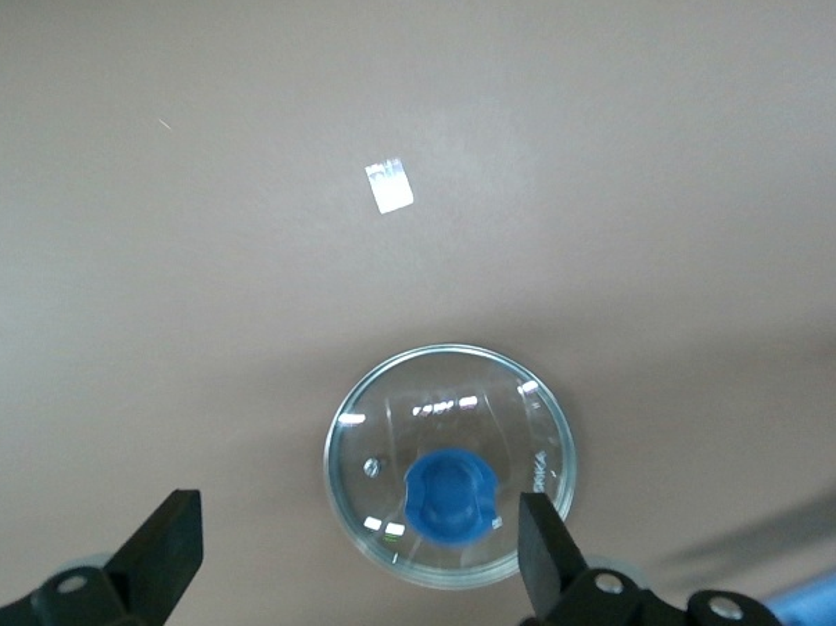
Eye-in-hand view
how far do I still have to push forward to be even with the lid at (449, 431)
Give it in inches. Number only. 8.0
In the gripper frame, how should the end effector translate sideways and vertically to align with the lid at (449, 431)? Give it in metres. right by 0.047 and down by 0.047
